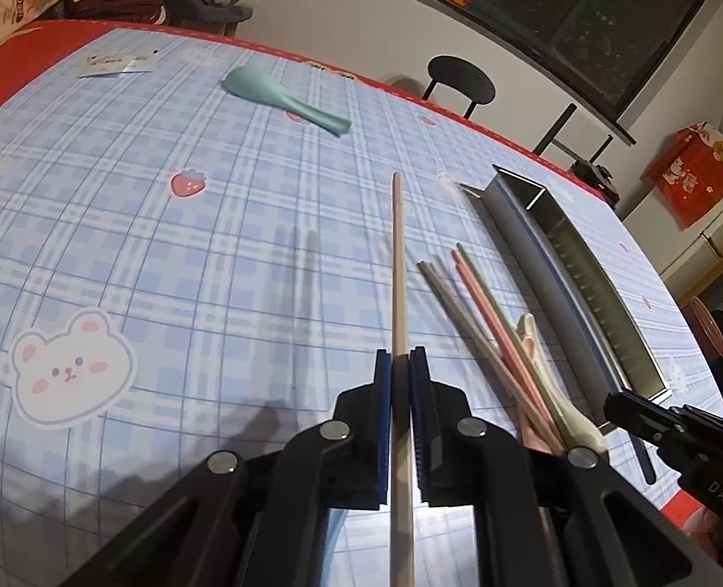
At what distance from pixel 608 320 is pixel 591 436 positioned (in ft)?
0.531

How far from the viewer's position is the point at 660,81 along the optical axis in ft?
3.582

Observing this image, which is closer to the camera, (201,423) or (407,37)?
(201,423)

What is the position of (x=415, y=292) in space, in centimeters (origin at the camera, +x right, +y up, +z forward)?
(3.5, 0.1, 23.4)

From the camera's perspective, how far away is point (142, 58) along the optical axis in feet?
0.930

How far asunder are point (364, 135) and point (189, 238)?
0.233m

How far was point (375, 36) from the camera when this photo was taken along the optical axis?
3.255ft

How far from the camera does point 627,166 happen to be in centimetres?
150.7

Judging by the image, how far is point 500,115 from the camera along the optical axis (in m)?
1.282

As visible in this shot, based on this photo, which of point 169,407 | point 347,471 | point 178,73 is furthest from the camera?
point 178,73

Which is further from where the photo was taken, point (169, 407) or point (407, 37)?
point (407, 37)

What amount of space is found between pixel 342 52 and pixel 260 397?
123.8 centimetres

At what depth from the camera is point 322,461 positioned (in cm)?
7.2

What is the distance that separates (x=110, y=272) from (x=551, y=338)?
1.026 ft

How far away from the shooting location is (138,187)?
7.49 inches

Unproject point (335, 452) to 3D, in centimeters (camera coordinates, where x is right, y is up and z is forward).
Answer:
(-0.6, -3.6, 7.6)

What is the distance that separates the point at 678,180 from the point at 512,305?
195.6 cm

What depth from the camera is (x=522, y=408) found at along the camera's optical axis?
19.7cm

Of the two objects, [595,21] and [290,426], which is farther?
[595,21]

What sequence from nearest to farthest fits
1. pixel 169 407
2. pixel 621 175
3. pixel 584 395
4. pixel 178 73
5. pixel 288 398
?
pixel 169 407 < pixel 288 398 < pixel 584 395 < pixel 178 73 < pixel 621 175

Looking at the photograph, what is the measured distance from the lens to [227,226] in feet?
0.669

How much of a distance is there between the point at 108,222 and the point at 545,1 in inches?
64.32

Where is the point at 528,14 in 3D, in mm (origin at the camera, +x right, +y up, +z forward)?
(650, 1135, 998)
